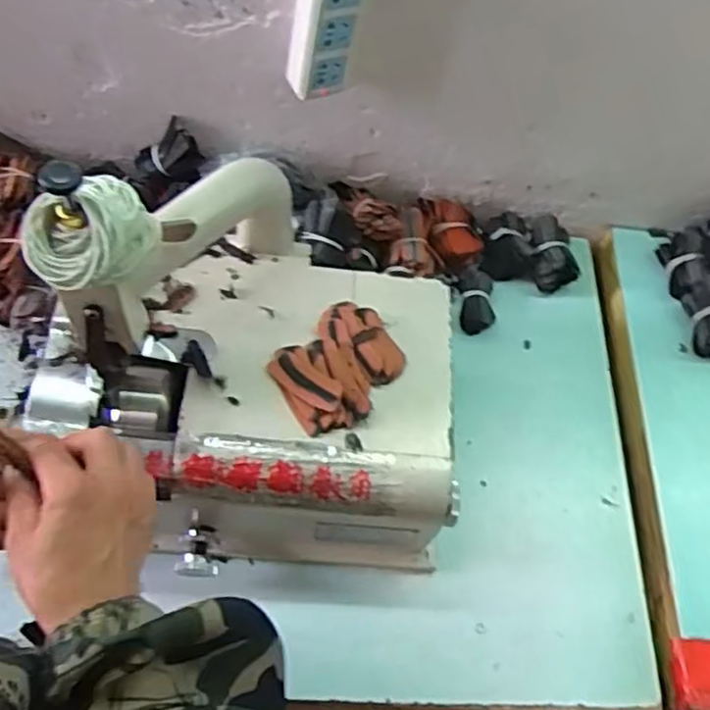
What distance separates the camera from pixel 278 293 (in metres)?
0.641

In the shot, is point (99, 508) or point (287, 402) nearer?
point (99, 508)

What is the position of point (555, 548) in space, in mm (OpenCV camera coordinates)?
(199, 192, 714)

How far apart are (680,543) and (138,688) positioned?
553mm

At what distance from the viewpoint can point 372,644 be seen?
649mm

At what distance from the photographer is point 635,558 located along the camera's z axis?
2.355 ft

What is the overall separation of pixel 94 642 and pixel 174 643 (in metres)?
0.047

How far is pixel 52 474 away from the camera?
1.370 feet

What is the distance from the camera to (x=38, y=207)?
0.411m

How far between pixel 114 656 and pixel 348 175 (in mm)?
591

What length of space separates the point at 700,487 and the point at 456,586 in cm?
28.3

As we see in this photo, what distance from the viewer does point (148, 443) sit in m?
0.564

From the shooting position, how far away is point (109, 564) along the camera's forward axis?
415mm

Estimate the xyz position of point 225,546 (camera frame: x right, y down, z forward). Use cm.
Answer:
(-11.9, 17.5, 65.9)

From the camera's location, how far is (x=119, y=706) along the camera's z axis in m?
0.373

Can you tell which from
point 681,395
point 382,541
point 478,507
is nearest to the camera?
point 382,541

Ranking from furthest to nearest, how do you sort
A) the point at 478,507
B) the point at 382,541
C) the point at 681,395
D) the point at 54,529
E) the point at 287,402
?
the point at 681,395 → the point at 478,507 → the point at 382,541 → the point at 287,402 → the point at 54,529

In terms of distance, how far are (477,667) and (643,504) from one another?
0.810ft

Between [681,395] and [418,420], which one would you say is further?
[681,395]

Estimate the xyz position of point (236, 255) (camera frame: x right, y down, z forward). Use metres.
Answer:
(-0.107, -0.090, 0.652)

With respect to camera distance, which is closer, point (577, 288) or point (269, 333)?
point (269, 333)

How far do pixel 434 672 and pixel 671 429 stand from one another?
365mm

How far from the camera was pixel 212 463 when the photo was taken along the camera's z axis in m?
0.562
